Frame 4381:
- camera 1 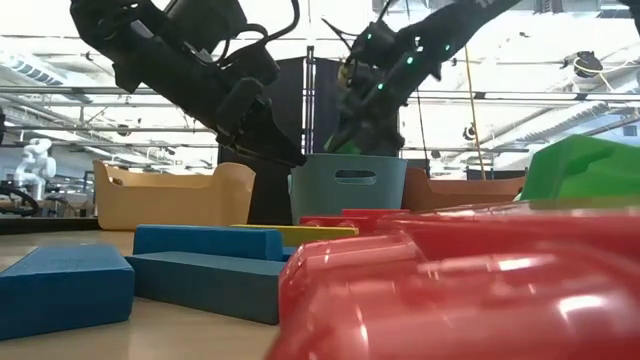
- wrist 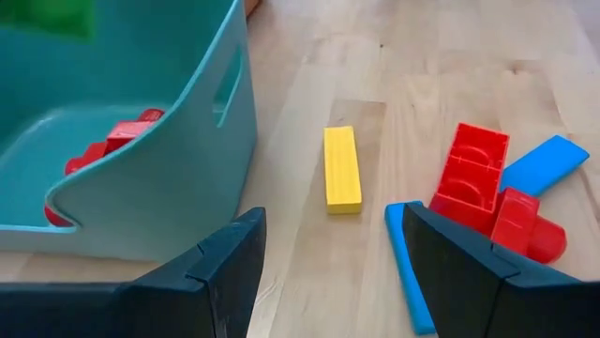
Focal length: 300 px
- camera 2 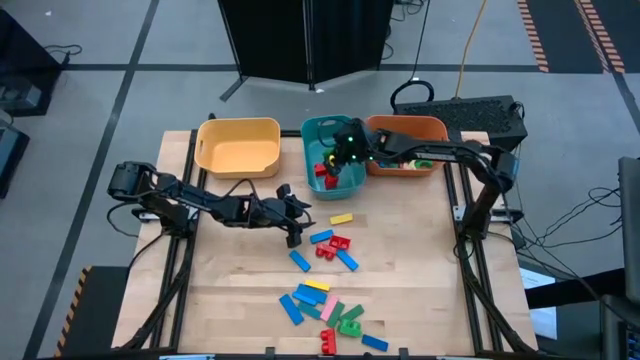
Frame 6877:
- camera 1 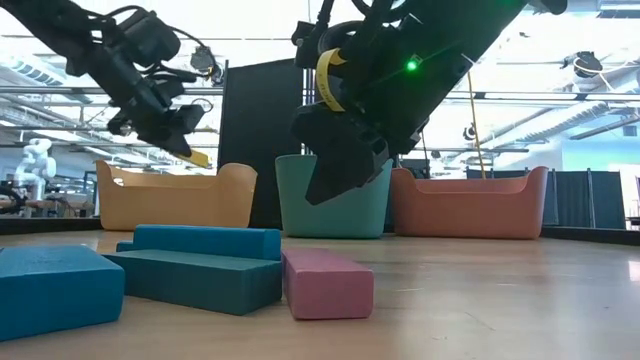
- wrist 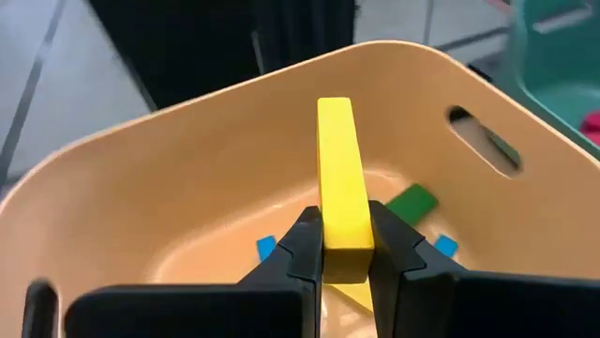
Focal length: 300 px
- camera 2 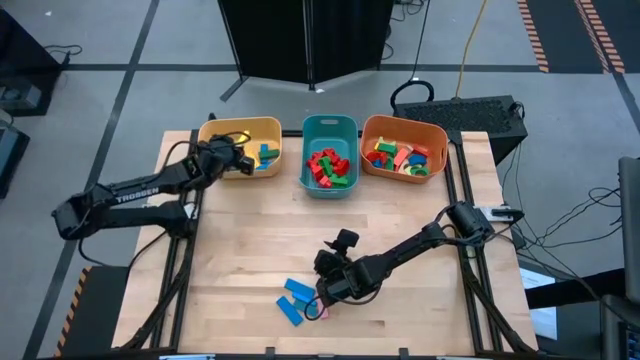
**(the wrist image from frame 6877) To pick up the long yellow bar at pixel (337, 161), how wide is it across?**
Approximately 1.5 cm.

